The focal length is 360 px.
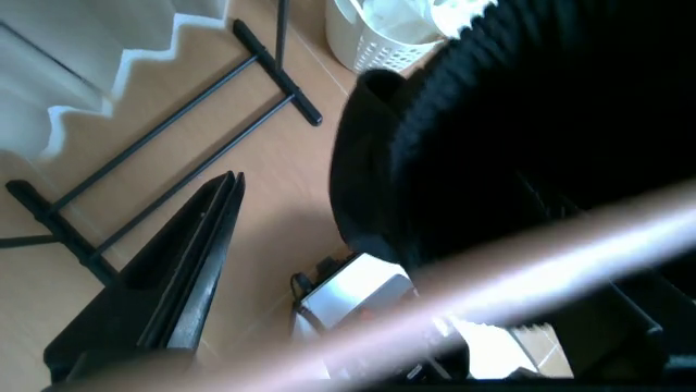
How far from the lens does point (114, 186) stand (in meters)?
1.03

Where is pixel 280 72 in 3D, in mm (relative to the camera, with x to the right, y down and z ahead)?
(-201, -388, 1114)

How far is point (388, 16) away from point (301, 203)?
25.82 inches

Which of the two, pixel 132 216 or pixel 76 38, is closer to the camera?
pixel 76 38

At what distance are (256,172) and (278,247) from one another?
245mm

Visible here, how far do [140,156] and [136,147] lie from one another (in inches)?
1.08

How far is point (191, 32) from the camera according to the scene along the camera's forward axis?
110.8 centimetres

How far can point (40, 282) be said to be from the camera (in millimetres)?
985

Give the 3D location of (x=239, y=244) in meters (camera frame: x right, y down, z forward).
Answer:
(-0.320, 0.148, 1.088)

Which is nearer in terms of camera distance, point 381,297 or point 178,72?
point 381,297

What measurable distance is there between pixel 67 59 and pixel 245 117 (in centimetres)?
45.1

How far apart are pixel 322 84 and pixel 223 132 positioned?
0.35m

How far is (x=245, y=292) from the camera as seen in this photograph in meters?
1.08

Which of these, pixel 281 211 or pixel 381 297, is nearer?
pixel 381 297

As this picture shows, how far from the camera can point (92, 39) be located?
2.820ft

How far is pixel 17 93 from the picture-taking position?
33.53 inches

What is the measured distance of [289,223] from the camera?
3.675ft

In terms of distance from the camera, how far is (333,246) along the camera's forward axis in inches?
44.91

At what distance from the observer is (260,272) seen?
109.2 cm

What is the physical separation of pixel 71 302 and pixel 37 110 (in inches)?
20.79

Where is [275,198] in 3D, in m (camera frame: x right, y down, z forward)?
(-0.215, 0.008, 1.116)
